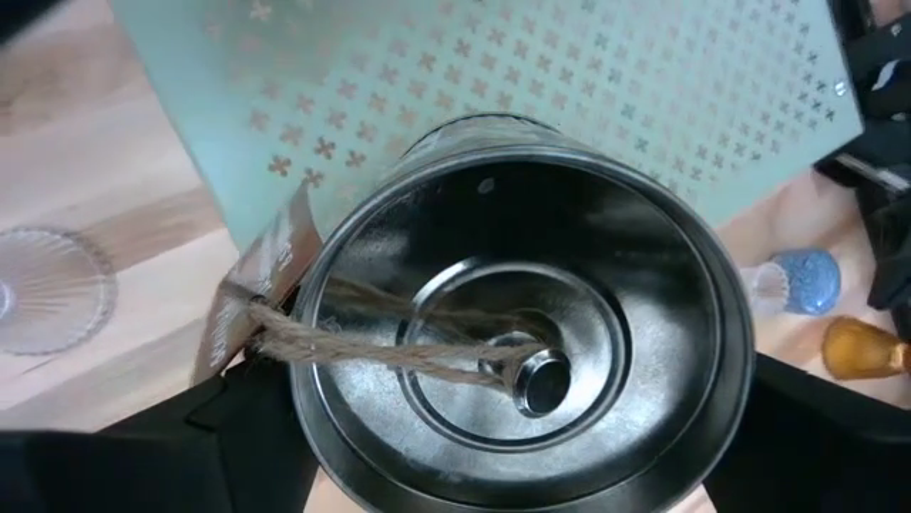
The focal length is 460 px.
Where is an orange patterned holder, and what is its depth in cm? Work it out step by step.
Location: (864, 354)
Edges: (866, 324), (866, 378)
Span in pixels = 378 - 324 = 54 px
Physical span: about 5.7 cm
Depth = focal length * physical span / span in pixels = 460 * 5.7 / 54 = 48.6 cm
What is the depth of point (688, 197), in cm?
21.8
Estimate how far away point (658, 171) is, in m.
0.21
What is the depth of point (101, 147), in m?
0.26
